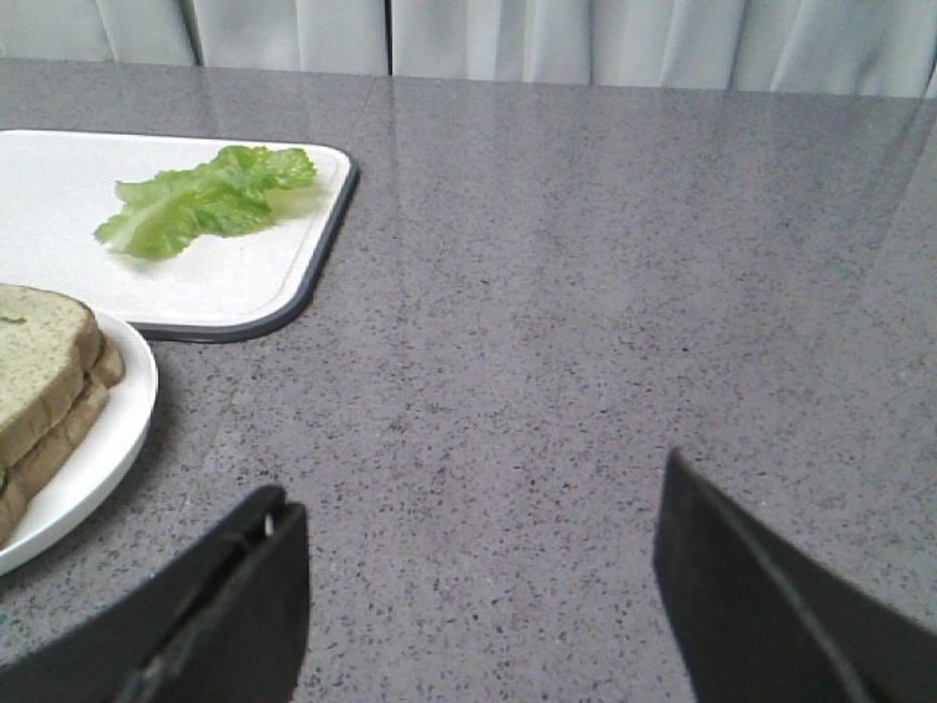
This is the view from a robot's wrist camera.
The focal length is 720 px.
Operator: Please report the distance between the fingertips and the plate @ <98, 462>. Round it.
Robot: roughly 0.27 m
Operator: distance gripper fingertips→the bread @ <60, 366>? Round it.
Robot: roughly 0.27 m
